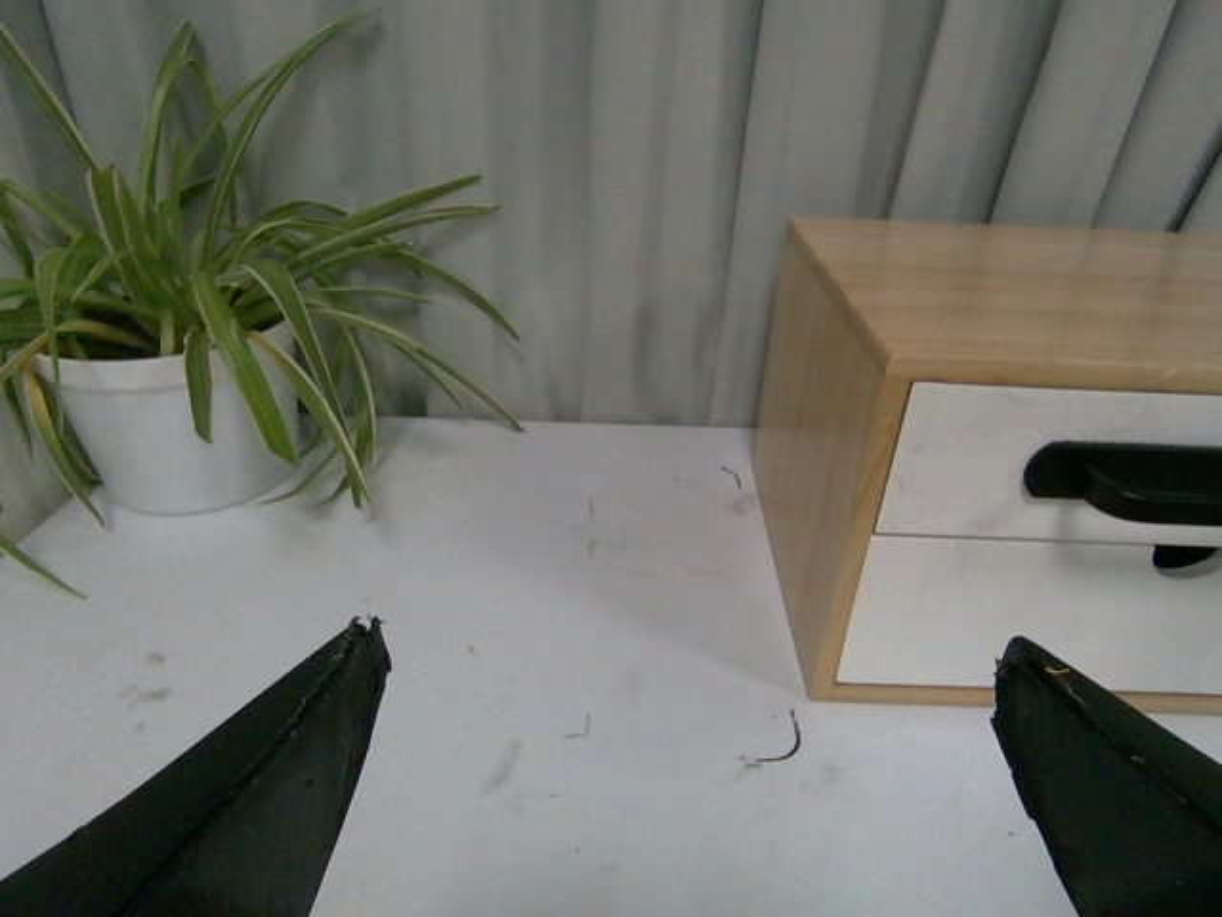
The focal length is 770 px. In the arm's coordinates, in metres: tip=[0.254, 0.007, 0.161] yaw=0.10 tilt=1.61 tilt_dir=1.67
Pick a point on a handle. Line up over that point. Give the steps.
Handle: pixel (1135, 482)
Where the gripper would land: below the image
Offset right in the image ≈ 0.226 m
Offset up in the image ≈ 0.210 m
Image right, in the arm's axes = (cos(yaw), sin(yaw)) = (cos(0.10), sin(0.10)) = (0.995, 0.100)
Image up, in the arm's axes = (-sin(yaw), cos(yaw)) = (-0.100, 0.995)
Move = offset right · image right + offset up · image up = 0.226 · (0.995, 0.100) + 0.210 · (-0.100, 0.995) = (0.204, 0.232) m
New position = tip + move = (0.254, 0.007) + (0.204, 0.232) = (0.458, 0.239) m
Length of the move = √(0.204² + 0.232²) = 0.309 m
Lined up before moving (within 0.02 m)? 0.309 ≥ 0.02, so no
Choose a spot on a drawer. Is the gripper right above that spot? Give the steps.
Drawer: pixel (969, 438)
Where the gripper would land: below the image
Offset right in the image ≈ 0.156 m
Offset up in the image ≈ 0.228 m
Image right, in the arm's axes = (cos(yaw), sin(yaw)) = (cos(0.10), sin(0.10)) = (0.995, 0.100)
Image up, in the arm's axes = (-sin(yaw), cos(yaw)) = (-0.100, 0.995)
Move = offset right · image right + offset up · image up = 0.156 · (0.995, 0.100) + 0.228 · (-0.100, 0.995) = (0.132, 0.242) m
New position = tip + move = (0.254, 0.007) + (0.132, 0.242) = (0.386, 0.249) m
Length of the move = √(0.132² + 0.242²) = 0.276 m
Lined up (within 0.02 m)? 0.276 ≥ 0.02, so no
